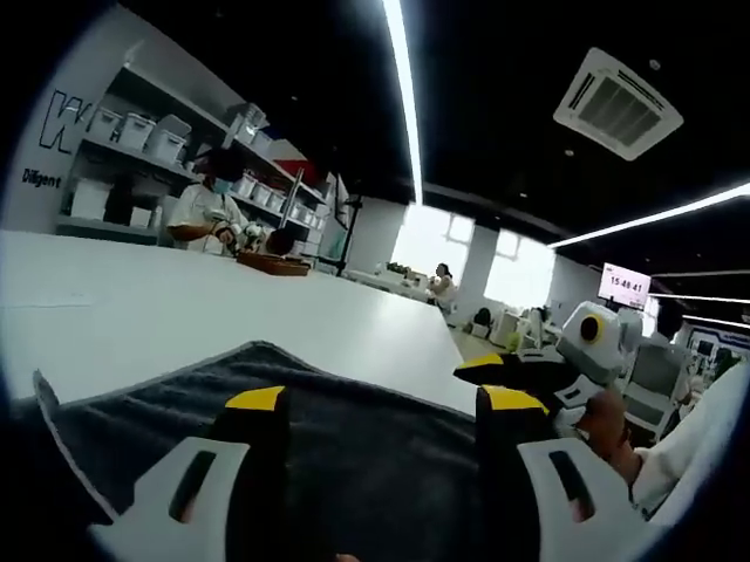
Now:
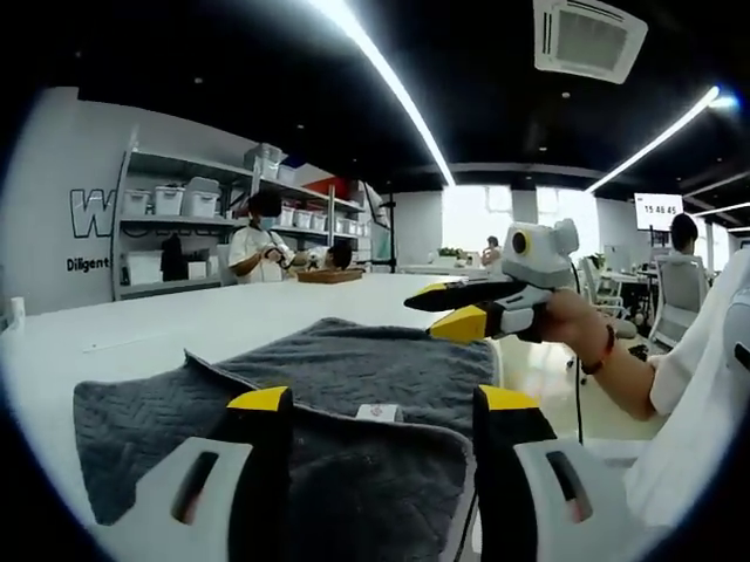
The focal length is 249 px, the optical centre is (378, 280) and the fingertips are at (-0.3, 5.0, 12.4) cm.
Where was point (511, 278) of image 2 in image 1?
[565, 359]
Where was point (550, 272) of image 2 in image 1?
[610, 368]
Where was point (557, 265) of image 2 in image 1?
[617, 361]
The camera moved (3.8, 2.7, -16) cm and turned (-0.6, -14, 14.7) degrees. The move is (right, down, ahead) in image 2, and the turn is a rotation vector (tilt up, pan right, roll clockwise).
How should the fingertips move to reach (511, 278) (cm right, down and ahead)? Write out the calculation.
Same point in image 1: (565, 359)
Lens distortion: too large to triangulate
Depth by eye: about 25.8 cm
Right of the camera: about 15.3 cm
Down from the camera: about -0.3 cm
From the fingertips = (right, down, depth) - fingertips = (15.3, -0.3, 25.8) - (-0.3, 5.0, 12.4) = (15.6, -5.3, 13.4) cm
Between the fingers? no
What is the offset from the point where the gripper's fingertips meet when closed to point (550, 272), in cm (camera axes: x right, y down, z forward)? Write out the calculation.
Same point in image 1: (610, 368)
Lens distortion: too large to triangulate
Depth by eye: about 20.5 cm
Right of the camera: about 17.1 cm
Down from the camera: about -0.8 cm
From the fingertips = (right, down, depth) - fingertips = (17.1, -0.8, 20.5) - (-0.3, 5.0, 12.4) = (17.4, -5.8, 8.1) cm
Between the fingers? no
